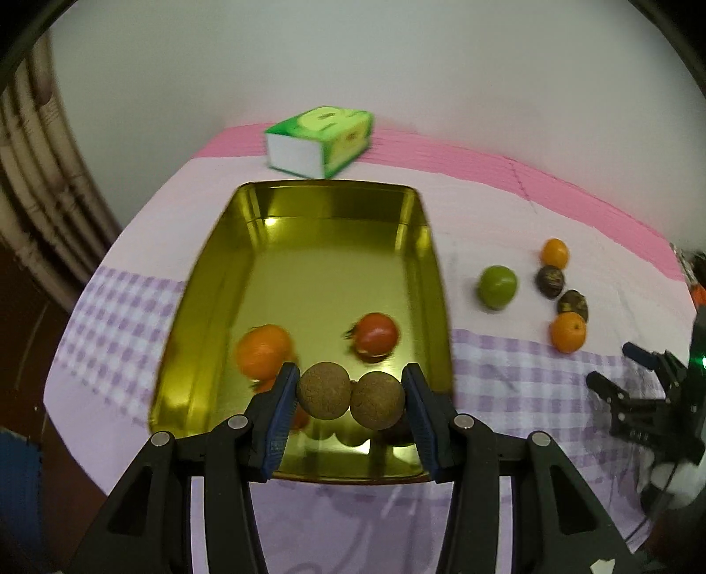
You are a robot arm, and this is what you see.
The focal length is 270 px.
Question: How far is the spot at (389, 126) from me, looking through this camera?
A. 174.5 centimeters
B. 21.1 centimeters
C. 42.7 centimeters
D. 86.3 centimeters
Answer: C. 42.7 centimeters

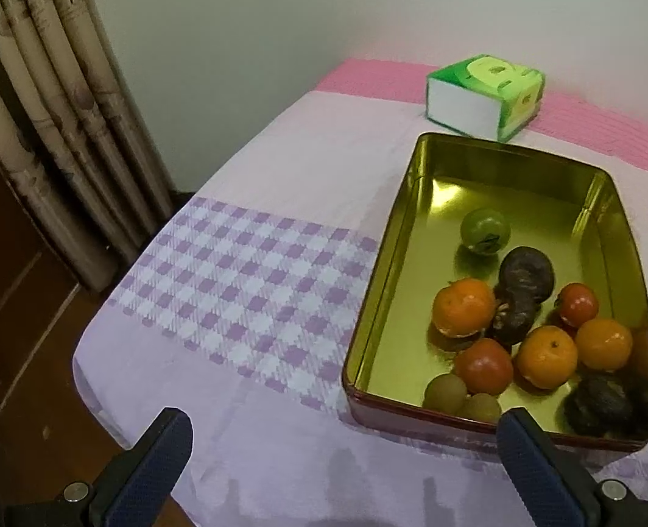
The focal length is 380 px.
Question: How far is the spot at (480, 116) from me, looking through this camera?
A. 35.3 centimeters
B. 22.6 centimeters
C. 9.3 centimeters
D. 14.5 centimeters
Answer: A. 35.3 centimeters

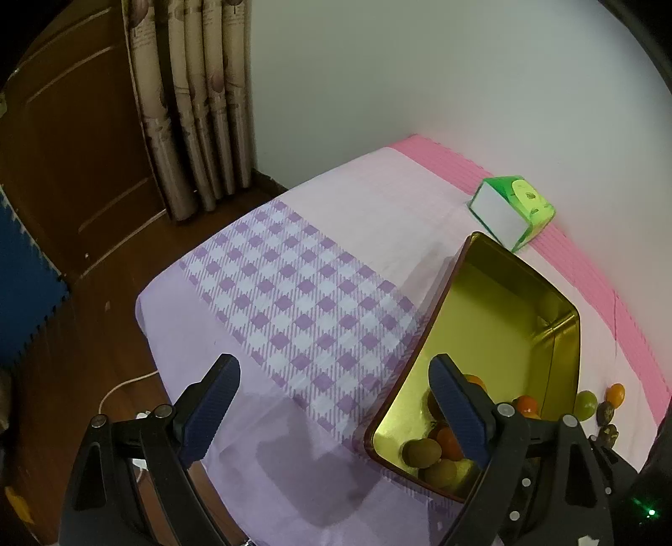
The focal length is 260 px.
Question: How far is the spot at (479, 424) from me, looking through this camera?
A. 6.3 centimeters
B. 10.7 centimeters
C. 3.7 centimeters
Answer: A. 6.3 centimeters

